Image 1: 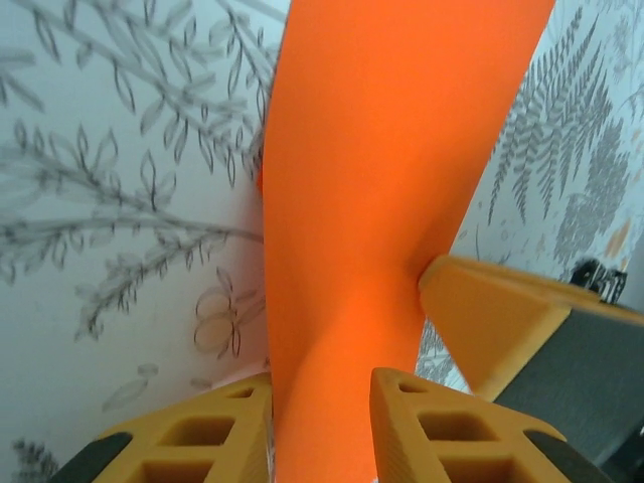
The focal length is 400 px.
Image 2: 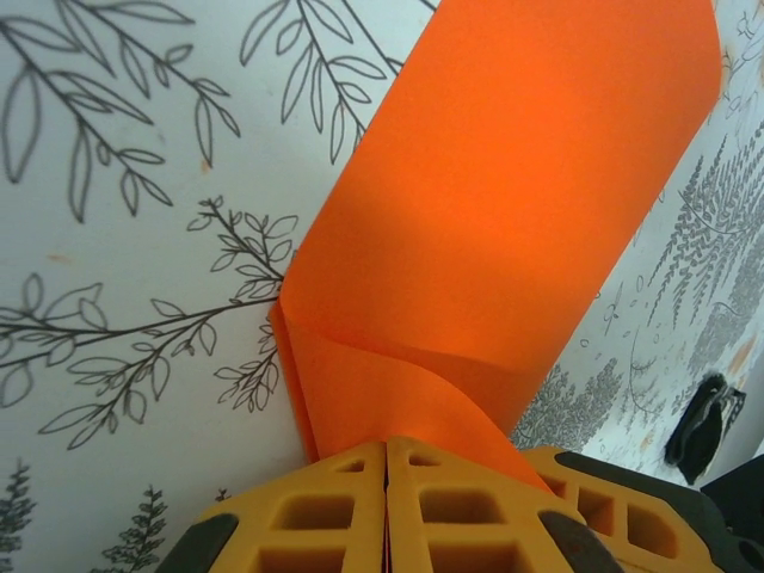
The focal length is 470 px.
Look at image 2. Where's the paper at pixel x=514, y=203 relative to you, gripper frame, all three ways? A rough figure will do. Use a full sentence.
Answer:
To bring the fingertips to the paper at pixel x=514, y=203, the gripper must move 3cm right, 4cm up and 3cm forward.
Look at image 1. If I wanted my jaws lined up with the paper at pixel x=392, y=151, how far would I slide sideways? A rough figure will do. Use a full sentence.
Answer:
The left/right displacement of the paper at pixel x=392, y=151 relative to the tool tip is 2cm right.
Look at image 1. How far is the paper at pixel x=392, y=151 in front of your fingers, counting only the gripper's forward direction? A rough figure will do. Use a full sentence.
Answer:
Projected onto the approach axis, the distance from the fingertips to the paper at pixel x=392, y=151 comes to 4cm.
